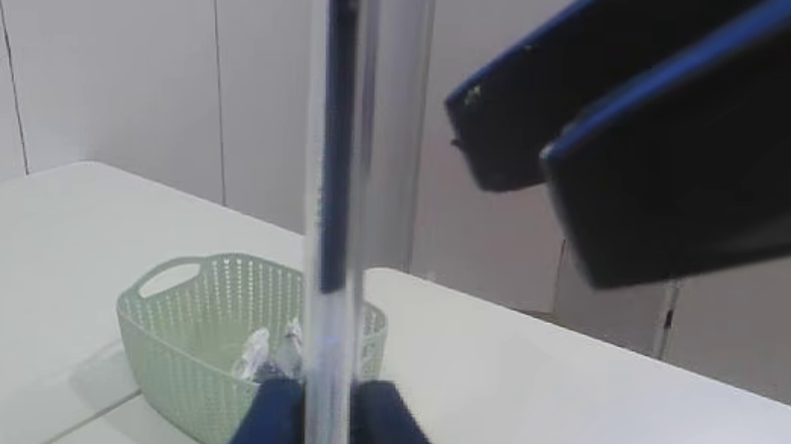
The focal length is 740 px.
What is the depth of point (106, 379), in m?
0.68
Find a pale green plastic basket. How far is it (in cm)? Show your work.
Pixel: (184, 332)
Edges: (153, 407), (240, 254)
Size in pixels = √((240 - 153)² + (407 - 254)²) = 176 px
True size ≈ 16.4 cm
Depth = focal length · true size / size in pixels = 740 · 16.4 / 176 = 69.0 cm
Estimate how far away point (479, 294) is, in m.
2.13
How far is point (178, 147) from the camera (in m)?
1.44
